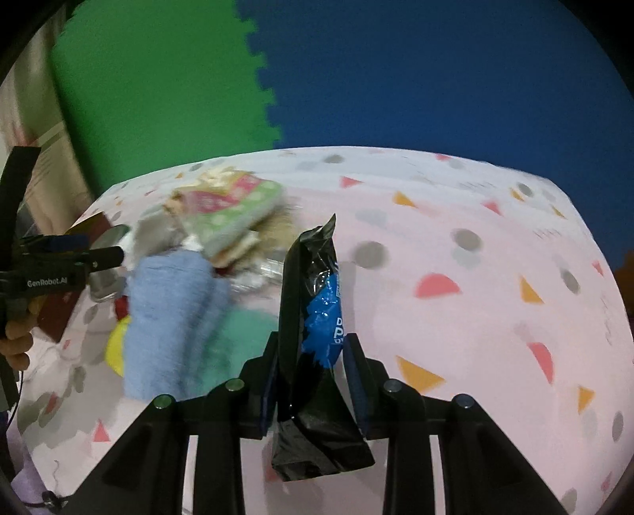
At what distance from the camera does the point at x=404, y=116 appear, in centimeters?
30.2 centimeters
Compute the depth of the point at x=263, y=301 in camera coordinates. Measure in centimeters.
19.0 centimeters
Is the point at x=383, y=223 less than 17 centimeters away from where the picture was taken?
no
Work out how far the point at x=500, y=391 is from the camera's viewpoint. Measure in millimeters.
113 millimeters
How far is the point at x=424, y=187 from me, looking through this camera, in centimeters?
26.6 centimeters
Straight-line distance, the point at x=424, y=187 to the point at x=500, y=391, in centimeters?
24.2 centimeters
